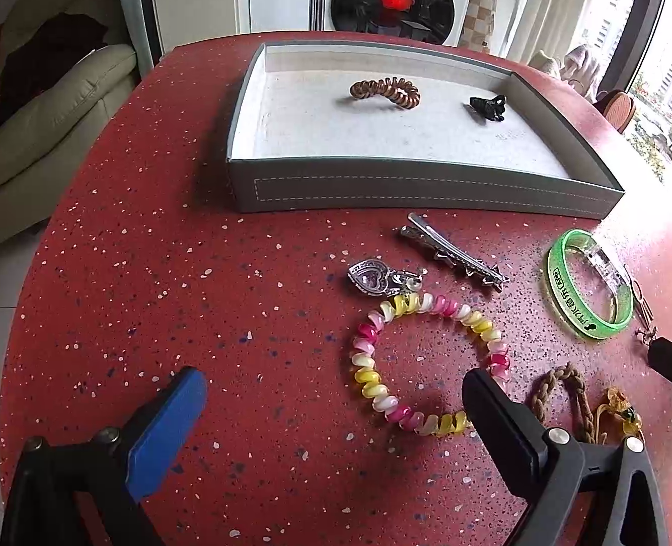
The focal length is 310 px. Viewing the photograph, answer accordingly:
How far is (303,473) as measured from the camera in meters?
0.10

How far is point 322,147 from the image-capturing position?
194 millimetres

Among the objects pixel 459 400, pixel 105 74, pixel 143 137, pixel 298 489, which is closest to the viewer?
pixel 298 489

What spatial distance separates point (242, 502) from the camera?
0.300ft

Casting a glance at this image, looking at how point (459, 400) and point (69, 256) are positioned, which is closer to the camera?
point (459, 400)

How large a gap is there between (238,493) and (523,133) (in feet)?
1.12

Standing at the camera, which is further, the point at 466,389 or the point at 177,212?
the point at 177,212

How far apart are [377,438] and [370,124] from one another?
0.20 meters

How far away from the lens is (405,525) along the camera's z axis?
0.292 ft

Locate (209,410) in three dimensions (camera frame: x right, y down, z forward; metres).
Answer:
(-0.051, 0.056, 0.110)

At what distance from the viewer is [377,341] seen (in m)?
0.13

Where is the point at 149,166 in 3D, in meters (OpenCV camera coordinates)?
(-0.136, -0.079, 0.188)

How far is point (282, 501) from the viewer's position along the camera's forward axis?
0.09 m

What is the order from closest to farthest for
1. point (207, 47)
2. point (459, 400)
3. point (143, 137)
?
point (459, 400) → point (143, 137) → point (207, 47)

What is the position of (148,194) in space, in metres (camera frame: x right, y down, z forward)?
(-0.122, -0.052, 0.172)

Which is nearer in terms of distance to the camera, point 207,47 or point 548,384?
point 548,384

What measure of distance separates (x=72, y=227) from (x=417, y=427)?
0.785 ft

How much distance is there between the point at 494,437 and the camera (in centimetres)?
7.7

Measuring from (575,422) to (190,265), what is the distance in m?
0.21

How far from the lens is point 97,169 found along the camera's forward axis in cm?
18.9

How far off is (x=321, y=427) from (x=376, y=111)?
0.22m

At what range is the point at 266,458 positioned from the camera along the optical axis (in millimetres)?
102

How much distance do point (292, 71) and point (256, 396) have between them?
297 millimetres
